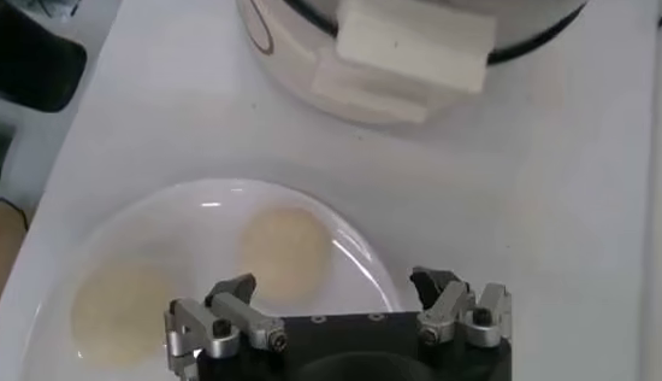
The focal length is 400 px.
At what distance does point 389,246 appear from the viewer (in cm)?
39.1

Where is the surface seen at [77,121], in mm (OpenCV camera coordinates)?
(-235, -64, 354)

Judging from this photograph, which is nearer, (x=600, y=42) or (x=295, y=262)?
(x=295, y=262)

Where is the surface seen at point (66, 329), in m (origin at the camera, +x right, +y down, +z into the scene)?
(-0.215, 0.113, 0.310)

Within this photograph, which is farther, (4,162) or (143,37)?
(4,162)

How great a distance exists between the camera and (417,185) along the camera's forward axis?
1.344 feet

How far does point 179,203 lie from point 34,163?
0.69 m

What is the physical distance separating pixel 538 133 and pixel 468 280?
0.19m

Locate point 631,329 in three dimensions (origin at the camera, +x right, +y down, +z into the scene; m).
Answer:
(0.313, 0.145, 0.426)

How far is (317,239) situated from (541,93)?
31.3cm

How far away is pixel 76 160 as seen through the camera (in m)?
0.35

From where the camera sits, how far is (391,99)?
0.28m

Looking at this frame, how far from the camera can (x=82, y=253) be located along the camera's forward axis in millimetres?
313

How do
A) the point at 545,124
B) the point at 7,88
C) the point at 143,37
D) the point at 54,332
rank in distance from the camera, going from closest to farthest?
the point at 54,332 → the point at 143,37 → the point at 545,124 → the point at 7,88

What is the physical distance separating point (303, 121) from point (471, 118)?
7.23 inches

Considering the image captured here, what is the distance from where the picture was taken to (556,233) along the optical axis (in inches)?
16.94

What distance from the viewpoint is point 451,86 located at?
0.710 feet

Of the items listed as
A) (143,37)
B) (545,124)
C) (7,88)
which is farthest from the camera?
(7,88)

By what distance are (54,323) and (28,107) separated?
72.1 cm

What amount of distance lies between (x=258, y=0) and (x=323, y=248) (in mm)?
213

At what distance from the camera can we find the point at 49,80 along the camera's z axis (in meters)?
0.81

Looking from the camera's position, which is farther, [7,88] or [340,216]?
[7,88]

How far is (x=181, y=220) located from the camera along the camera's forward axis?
340mm
